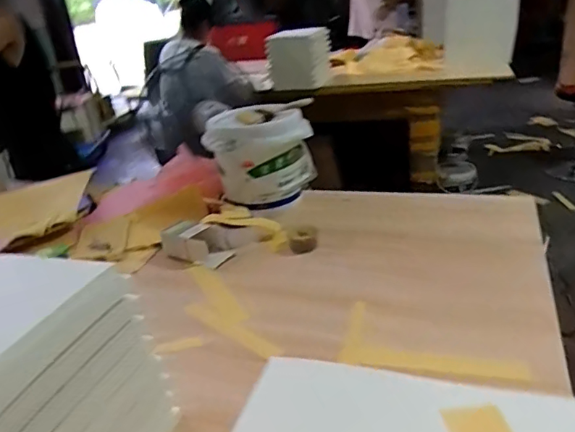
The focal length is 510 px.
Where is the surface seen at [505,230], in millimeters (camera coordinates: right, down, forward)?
(505, 34, 1172)

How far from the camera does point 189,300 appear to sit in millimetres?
1068

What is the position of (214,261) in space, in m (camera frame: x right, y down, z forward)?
(-0.176, 0.109, 1.222)

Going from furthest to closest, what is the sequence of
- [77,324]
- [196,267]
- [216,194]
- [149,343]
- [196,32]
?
1. [196,32]
2. [216,194]
3. [196,267]
4. [149,343]
5. [77,324]

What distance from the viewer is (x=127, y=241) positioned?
51.86 inches

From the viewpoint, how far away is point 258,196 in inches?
54.10

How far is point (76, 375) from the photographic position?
23.56 inches

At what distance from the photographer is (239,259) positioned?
1225 millimetres

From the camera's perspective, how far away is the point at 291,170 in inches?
53.99

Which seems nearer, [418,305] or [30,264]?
[30,264]

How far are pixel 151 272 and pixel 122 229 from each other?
8.15 inches

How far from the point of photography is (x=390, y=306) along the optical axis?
39.41 inches

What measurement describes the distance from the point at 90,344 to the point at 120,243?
0.753 metres

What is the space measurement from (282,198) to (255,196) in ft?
0.253

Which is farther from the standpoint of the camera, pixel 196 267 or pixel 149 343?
pixel 196 267

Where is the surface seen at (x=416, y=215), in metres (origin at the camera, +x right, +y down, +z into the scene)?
(0.341, -0.001, 1.338)

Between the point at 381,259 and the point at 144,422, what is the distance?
66.0 centimetres

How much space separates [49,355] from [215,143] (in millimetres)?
873

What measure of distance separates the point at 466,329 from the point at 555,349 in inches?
5.94

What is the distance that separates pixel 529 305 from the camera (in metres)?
0.947

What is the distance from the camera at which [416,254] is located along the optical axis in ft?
3.907

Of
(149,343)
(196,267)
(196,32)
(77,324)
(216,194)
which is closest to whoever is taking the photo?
(77,324)

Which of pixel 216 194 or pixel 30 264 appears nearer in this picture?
pixel 30 264
